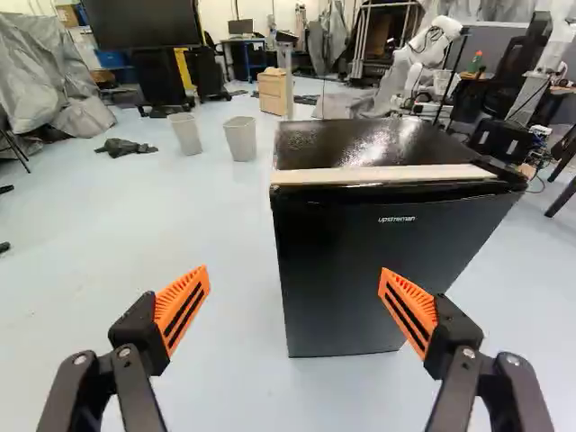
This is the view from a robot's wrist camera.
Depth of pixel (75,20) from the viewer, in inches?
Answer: 116 inches
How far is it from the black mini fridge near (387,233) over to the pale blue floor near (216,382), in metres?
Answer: 0.85 metres
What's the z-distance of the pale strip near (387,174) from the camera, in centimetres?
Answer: 41 centimetres
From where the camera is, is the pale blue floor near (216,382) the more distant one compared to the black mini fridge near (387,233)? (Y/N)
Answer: Y
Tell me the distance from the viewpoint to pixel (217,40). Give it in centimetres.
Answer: 555 centimetres
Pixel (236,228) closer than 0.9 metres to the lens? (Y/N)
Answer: N
